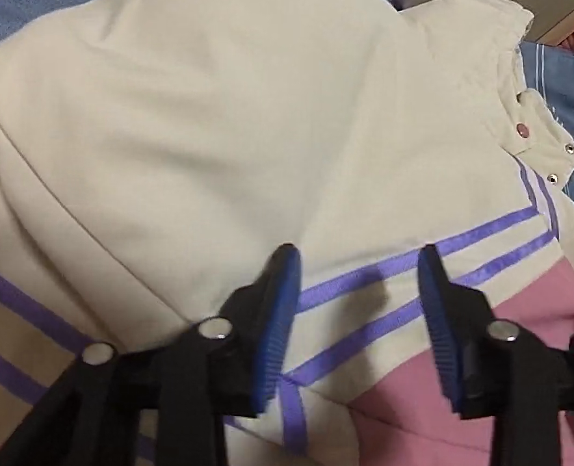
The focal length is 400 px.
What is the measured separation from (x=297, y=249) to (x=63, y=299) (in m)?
0.069

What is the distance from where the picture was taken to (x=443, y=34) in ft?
0.905

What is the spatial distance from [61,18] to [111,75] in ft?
0.095

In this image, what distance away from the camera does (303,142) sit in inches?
4.99

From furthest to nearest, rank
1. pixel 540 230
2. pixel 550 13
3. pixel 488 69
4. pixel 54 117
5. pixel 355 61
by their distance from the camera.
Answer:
pixel 550 13 → pixel 488 69 → pixel 540 230 → pixel 355 61 → pixel 54 117

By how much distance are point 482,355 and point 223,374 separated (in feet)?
0.171

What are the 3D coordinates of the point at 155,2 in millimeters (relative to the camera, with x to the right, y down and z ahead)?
(-44, -68, 105)

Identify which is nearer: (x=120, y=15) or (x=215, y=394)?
(x=215, y=394)

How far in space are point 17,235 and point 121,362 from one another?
45 mm

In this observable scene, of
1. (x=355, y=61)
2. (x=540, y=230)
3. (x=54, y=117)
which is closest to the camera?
(x=54, y=117)

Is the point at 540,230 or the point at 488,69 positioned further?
the point at 488,69

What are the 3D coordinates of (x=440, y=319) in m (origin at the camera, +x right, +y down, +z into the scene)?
(0.036, 0.022, 0.090)

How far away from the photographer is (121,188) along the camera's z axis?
94 mm

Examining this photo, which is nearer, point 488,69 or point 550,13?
point 488,69

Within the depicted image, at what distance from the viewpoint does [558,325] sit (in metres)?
0.199

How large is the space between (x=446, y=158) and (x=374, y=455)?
0.430ft

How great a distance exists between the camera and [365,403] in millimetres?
123

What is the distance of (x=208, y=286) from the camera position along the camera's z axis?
0.104m

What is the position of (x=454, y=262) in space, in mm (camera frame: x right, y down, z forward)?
(70, 14, 159)

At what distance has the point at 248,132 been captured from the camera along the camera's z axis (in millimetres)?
113

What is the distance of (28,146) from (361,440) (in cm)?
12.8

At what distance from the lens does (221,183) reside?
10.9cm

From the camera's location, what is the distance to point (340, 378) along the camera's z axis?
0.123m
